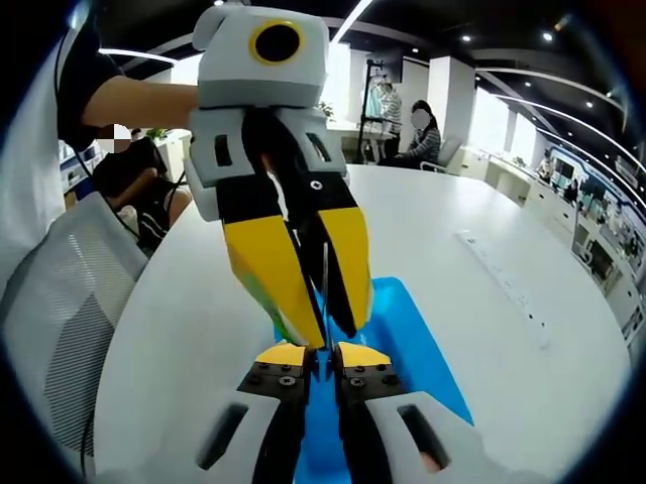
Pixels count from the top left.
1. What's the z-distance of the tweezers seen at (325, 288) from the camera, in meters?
0.07 meters
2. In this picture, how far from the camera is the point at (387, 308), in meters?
0.21 meters
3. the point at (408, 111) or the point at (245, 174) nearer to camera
the point at (245, 174)
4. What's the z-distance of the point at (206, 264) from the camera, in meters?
0.27 meters
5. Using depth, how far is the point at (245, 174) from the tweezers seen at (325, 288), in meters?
0.05 meters
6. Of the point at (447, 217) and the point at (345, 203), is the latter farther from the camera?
no
